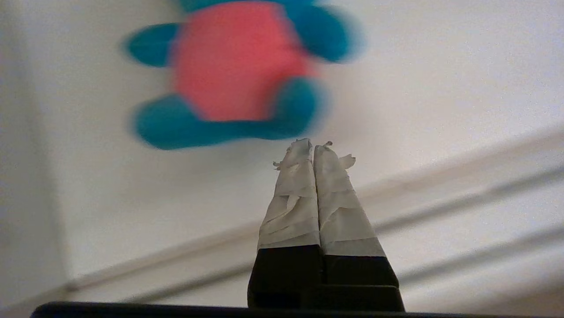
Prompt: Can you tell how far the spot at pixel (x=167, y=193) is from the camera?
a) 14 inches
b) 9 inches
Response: b)

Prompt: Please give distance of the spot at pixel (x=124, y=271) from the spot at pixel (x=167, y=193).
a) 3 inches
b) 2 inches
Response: a)

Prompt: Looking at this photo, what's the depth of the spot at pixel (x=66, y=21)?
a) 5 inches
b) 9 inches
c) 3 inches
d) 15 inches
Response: b)

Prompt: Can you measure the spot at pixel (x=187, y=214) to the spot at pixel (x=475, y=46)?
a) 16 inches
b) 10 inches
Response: b)

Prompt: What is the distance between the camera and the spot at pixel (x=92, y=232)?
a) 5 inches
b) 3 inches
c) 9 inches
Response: c)

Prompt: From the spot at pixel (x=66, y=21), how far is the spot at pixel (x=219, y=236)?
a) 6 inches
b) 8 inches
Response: b)

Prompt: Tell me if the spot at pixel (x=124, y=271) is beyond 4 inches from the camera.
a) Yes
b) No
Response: a)

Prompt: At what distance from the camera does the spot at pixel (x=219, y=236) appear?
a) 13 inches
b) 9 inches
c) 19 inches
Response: b)

